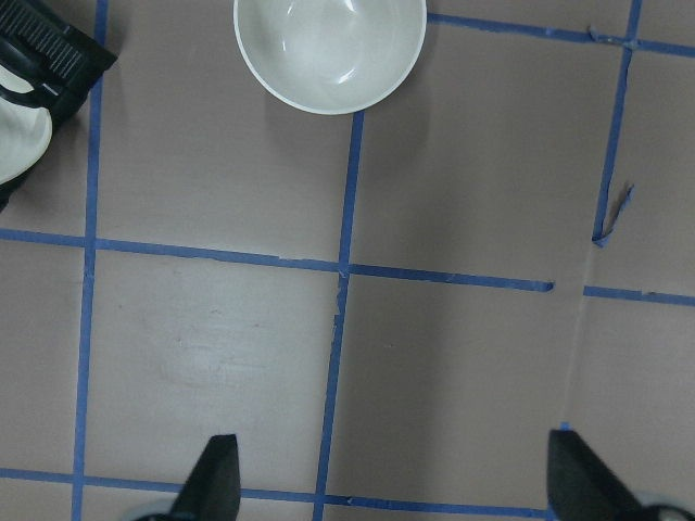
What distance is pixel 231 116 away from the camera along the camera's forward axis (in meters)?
0.465

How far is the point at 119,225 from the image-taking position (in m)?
0.473

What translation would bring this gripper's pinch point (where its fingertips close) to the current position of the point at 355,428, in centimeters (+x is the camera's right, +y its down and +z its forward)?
(-0.7, 10.9, 34.6)

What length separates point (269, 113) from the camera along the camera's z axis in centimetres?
46.6

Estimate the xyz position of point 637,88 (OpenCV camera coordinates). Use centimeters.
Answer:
(27.2, -16.5, 47.6)

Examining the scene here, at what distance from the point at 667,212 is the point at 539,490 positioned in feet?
1.015

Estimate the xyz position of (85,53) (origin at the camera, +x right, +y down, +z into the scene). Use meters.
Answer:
(-0.227, -0.179, 0.430)

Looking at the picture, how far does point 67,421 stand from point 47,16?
369 mm

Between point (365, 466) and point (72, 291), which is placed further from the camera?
point (365, 466)

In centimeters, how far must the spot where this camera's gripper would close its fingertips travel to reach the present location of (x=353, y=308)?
33.2

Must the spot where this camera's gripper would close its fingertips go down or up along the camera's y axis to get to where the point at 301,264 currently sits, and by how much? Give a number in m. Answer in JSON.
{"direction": "up", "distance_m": 0.056}

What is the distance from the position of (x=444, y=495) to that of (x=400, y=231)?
0.909ft

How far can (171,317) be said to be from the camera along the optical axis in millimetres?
486

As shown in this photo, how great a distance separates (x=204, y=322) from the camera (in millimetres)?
488

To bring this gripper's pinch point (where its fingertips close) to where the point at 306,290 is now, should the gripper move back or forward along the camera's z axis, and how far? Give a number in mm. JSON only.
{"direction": "forward", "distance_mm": 327}

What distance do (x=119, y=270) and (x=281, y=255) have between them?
0.505 feet

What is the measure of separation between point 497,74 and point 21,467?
1.970 ft

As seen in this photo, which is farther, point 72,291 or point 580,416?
point 580,416

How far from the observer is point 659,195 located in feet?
1.604

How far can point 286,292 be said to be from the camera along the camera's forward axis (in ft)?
1.598

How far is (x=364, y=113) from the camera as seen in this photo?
0.470 meters

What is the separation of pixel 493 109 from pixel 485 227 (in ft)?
0.365

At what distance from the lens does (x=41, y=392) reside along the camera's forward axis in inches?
19.28

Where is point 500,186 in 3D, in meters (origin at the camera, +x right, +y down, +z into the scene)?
(0.143, -0.073, 0.482)
